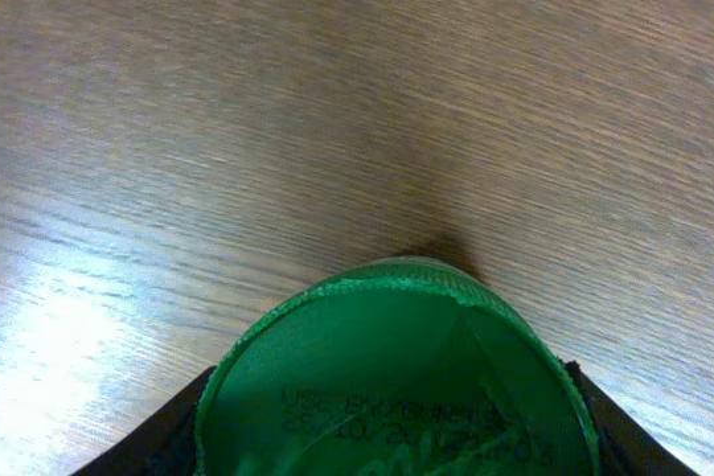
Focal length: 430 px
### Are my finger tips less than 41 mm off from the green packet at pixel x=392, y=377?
Yes

